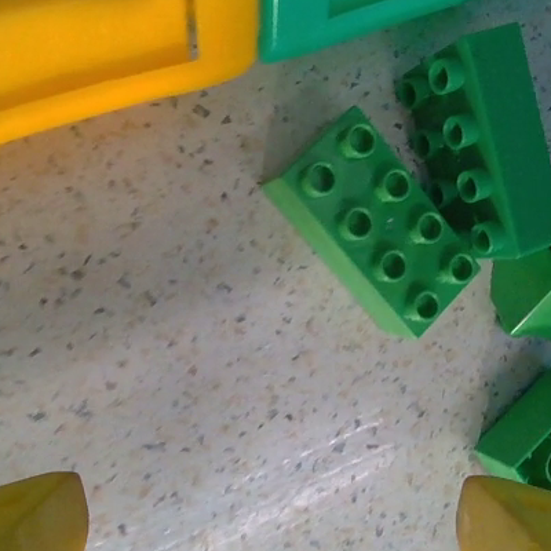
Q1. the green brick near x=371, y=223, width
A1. 3.5 centimetres

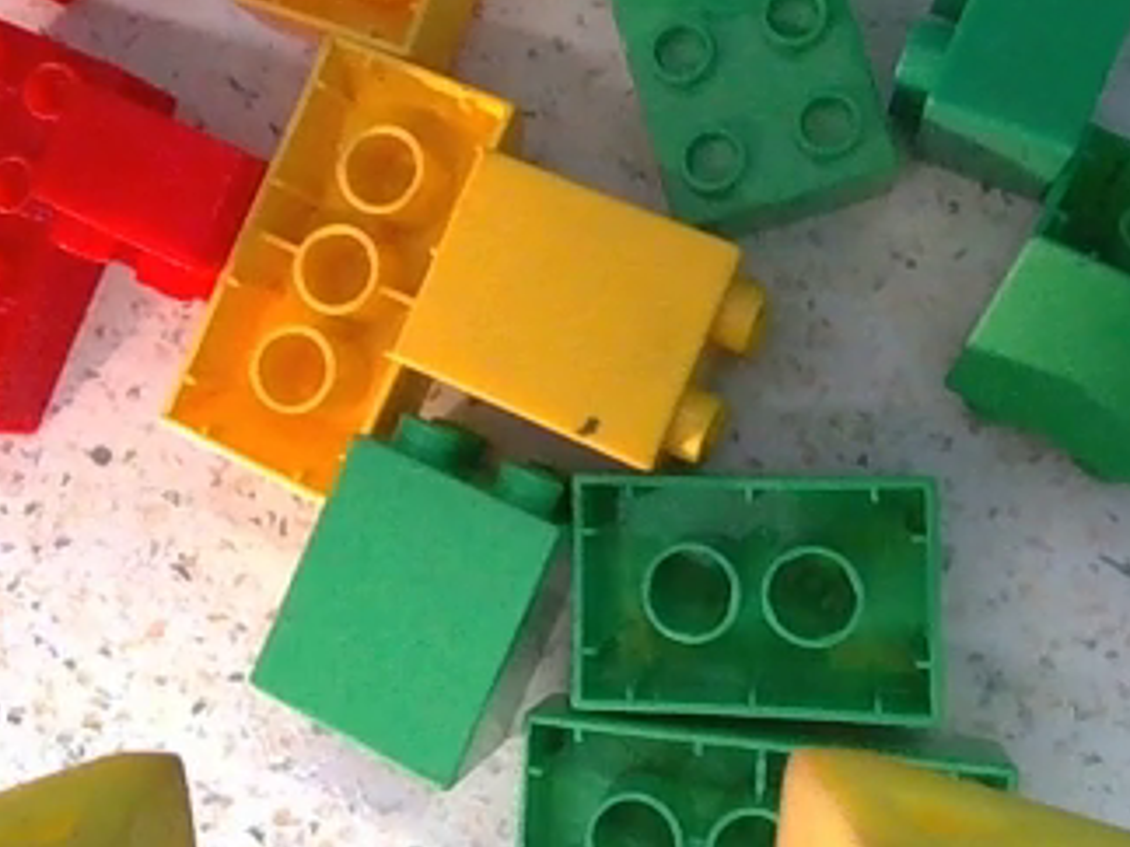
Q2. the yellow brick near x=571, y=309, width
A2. 3.8 centimetres

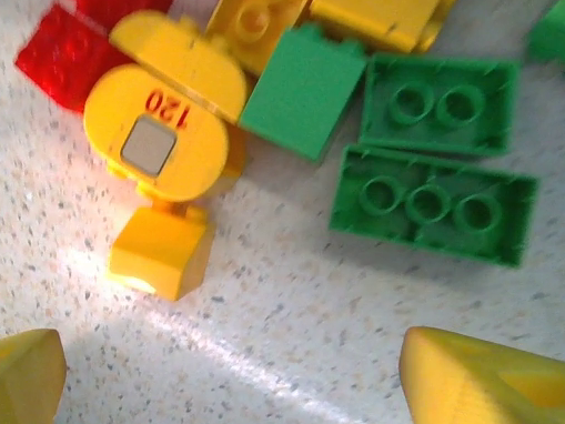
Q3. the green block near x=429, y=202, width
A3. 3.1 centimetres

